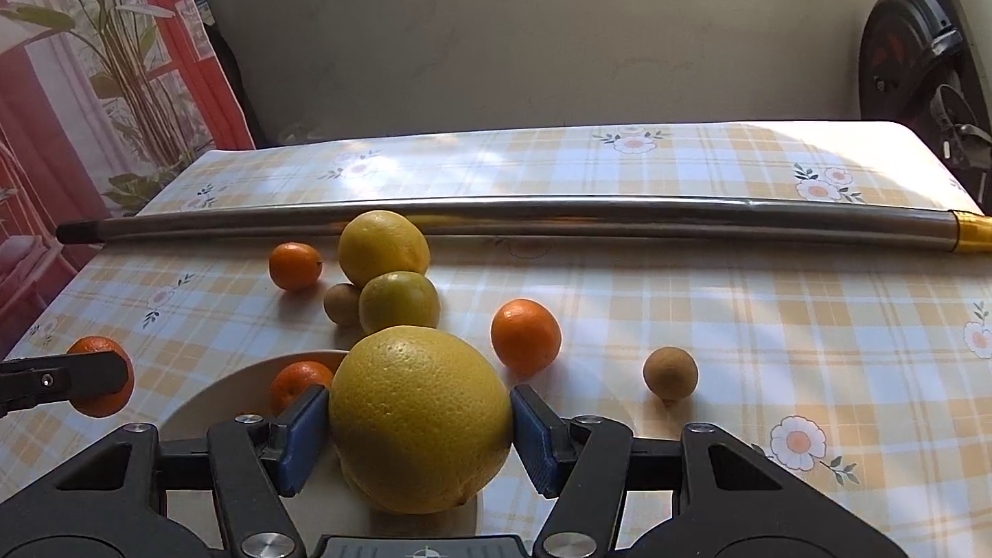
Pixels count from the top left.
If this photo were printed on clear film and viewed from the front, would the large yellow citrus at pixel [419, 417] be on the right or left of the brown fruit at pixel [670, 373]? left
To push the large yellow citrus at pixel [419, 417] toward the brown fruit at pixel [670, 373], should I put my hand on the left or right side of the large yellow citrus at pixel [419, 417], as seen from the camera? left
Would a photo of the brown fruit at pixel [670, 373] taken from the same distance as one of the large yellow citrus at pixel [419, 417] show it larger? no
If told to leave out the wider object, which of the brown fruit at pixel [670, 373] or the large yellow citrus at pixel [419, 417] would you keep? the brown fruit
